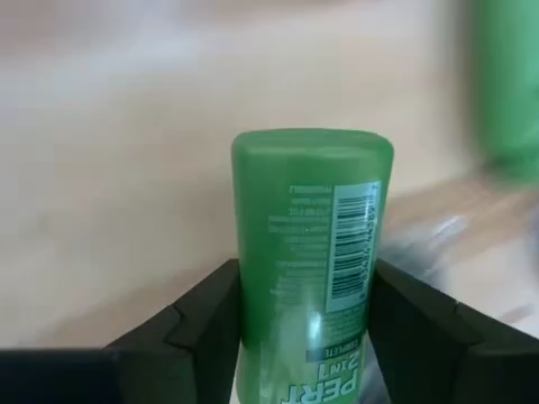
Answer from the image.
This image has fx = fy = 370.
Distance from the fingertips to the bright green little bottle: 3 centimetres.
